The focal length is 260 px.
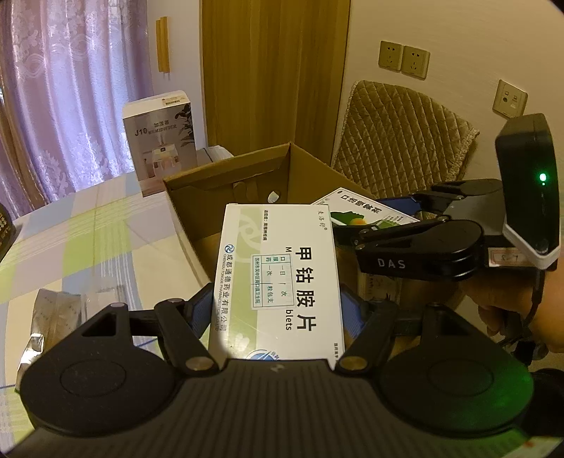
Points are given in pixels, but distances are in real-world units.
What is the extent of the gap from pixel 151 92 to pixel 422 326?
1.463 meters

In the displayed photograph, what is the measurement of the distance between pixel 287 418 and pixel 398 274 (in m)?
0.130

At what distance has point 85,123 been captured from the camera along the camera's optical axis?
1.019 m

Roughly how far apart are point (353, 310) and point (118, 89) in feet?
4.681

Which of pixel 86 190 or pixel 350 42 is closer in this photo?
pixel 86 190

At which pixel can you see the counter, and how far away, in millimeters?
[88,240], 403 millimeters

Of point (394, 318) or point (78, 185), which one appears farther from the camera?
point (78, 185)

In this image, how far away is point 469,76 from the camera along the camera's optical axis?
1.486 ft

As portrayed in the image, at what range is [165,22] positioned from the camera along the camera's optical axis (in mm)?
644

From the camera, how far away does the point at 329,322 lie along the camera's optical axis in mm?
127

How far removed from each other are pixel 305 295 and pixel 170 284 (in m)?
0.279

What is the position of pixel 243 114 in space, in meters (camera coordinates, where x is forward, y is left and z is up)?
(0.678, 0.095, 0.304)

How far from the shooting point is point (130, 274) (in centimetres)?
35.8

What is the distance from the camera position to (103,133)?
3.635 feet

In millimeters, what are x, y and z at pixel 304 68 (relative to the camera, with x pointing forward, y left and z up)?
(694, -80, 475)

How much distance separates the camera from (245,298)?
135 mm

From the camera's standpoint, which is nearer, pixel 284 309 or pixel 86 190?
pixel 284 309

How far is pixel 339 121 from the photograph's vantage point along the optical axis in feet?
2.936
